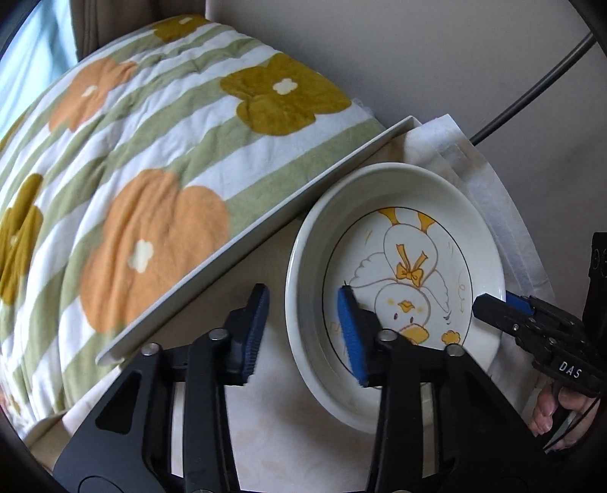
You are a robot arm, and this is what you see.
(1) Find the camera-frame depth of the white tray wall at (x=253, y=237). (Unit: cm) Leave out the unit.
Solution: 10.4
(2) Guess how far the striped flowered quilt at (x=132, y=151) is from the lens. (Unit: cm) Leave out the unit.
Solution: 31.3
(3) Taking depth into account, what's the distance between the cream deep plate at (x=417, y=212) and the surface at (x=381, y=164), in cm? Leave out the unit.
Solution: 4.6
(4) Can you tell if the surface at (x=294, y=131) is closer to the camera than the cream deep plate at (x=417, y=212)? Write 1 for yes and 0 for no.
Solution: 0
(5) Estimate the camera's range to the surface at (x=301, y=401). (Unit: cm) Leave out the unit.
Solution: 10.2
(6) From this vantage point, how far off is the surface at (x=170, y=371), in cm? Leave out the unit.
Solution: 6.2
